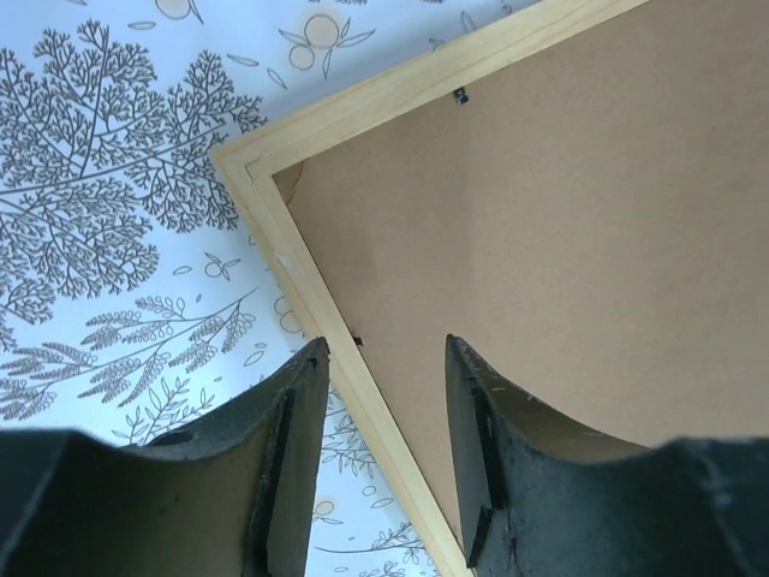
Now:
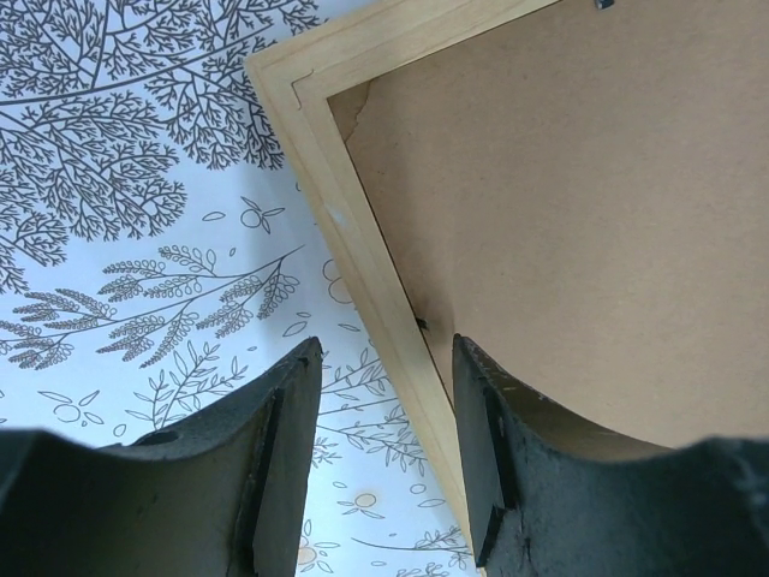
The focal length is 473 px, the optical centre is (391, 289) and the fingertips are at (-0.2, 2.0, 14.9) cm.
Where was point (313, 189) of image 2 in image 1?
[265, 242]
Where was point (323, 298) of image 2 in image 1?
[276, 330]
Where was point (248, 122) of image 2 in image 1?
[208, 195]
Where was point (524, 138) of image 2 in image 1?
[418, 194]
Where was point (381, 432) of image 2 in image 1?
[333, 441]
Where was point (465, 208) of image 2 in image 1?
[381, 248]
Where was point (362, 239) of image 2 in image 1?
[305, 278]
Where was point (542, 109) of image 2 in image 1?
[430, 173]
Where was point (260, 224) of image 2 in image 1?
[220, 273]
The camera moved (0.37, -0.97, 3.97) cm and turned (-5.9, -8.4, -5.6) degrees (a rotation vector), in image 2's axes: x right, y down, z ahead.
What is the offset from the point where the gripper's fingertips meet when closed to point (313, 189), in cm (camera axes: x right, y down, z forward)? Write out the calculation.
In image 1: (265, 242)
Lens distortion: small
Corrected for the turn = (265, 242) rotated by (5.9, 8.4, 5.6) degrees = (343, 185)
Disparity in x = 343 - 313 = 30 px
Pixels from centre = 343 - 391 = -48 px
Depth = (focal length · move right - pixels from centre · move ahead) / disparity = (473 · 0.37 - (-48) · 3.97) / 30 = (175.01 - (-190.56)) / 30 = 365.57 / 30 = 12.2 cm
Right of the camera = (x - centre x) · depth / focal length = (313 - 391) · 12.2 / 473 = -2.0 cm
Down from the camera = (y - centre y) · depth / focal length = (189 - 289) · 12.2 / 473 = -2.6 cm
Offset = (right, down, depth) - fingertips = (-2.0, -2.6, 12.2) - (-0.2, 2.0, 14.9) = (-1.8, -4.6, -2.7) cm
If I closed now, would that point be between the fingertips? no
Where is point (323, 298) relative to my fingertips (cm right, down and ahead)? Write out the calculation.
In image 1: (276, 330)
Lens distortion: small
Corrected for the turn = (276, 330) rotated by (5.9, 8.4, 5.6) degrees = (347, 273)
Disparity in y = 273 - 298 = -25 px
Pixels from centre = 273 - 289 = -16 px
Depth = (focal length · move down - pixels from centre · move ahead) / disparity = (473 · (-0.97) - (-16) · 3.97) / (-25) = (-458.81 - (-63.52)) / (-25) = -395.29 / (-25) = 15.8 cm
Right of the camera = (x - centre x) · depth / focal length = (323 - 391) · 15.8 / 473 = -2.3 cm
Down from the camera = (y - centre y) · depth / focal length = (298 - 289) · 15.8 / 473 = 0.3 cm
Offset = (right, down, depth) - fingertips = (-2.3, 0.3, 15.8) - (-0.2, 2.0, 14.9) = (-2.1, -1.7, 0.9) cm
If I closed now, would that point be between the fingertips? no
